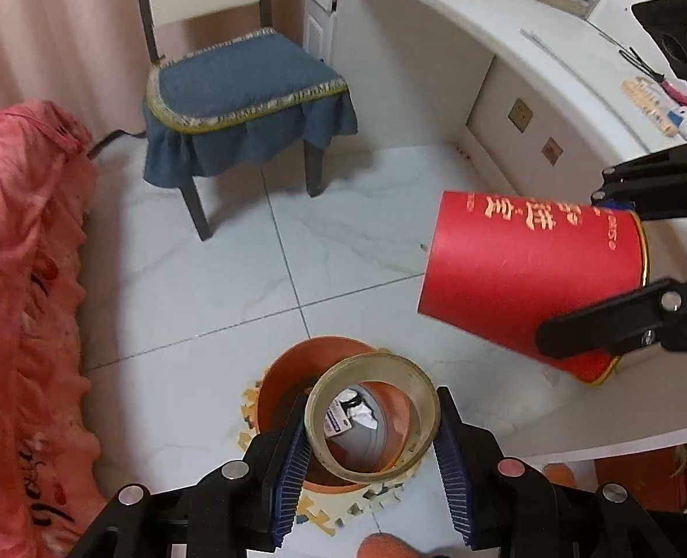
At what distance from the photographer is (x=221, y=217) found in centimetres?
100.4

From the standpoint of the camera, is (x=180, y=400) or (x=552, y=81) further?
(x=180, y=400)

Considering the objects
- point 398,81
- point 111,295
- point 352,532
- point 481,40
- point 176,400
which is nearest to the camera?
point 481,40

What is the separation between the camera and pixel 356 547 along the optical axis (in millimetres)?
607

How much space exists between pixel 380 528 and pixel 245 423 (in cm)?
38.4

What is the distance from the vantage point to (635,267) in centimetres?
8.8

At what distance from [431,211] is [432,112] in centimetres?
36.7

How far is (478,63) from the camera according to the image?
0.940m

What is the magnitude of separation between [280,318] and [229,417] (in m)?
0.269

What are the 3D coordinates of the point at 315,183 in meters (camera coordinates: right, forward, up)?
(-0.084, 1.022, 0.282)

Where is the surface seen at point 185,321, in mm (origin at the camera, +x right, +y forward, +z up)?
(-403, 840, -100)

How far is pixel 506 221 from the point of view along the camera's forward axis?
0.106 meters

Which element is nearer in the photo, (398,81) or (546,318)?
(546,318)

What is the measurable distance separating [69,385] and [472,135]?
4.697 ft

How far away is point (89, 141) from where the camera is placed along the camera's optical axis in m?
0.854

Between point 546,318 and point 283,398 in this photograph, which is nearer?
point 546,318

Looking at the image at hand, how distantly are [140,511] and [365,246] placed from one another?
945 millimetres

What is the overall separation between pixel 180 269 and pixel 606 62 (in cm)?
105.2

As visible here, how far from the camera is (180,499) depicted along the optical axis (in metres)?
0.065

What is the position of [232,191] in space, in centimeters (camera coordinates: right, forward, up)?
(-34.8, 105.3, 27.8)

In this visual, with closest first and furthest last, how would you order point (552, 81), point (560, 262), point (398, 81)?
point (560, 262) → point (552, 81) → point (398, 81)

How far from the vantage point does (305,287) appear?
35.73 inches

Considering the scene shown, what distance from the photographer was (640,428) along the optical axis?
25.7 cm
